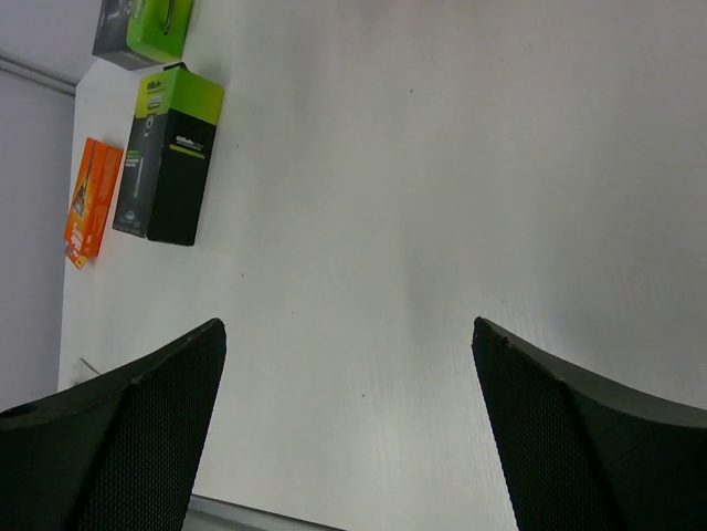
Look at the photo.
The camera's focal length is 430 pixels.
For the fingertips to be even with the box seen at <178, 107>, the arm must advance 13 in.
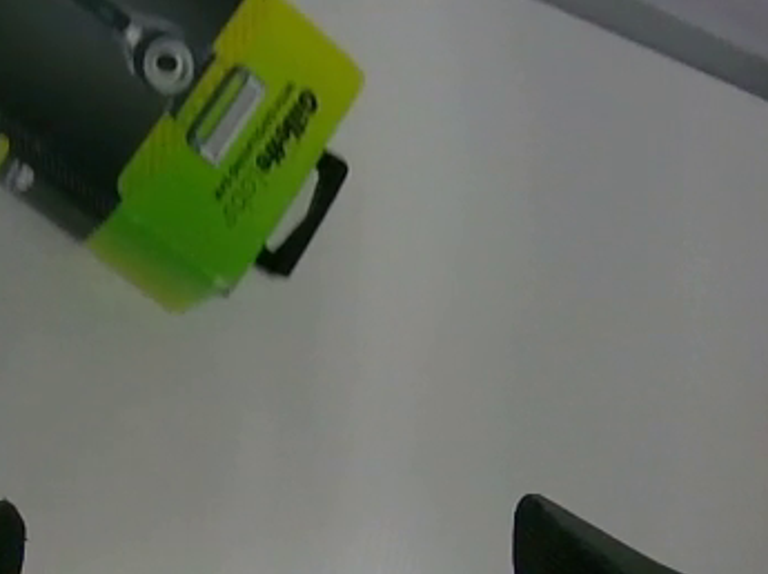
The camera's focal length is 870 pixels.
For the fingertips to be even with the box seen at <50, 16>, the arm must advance 7 in.
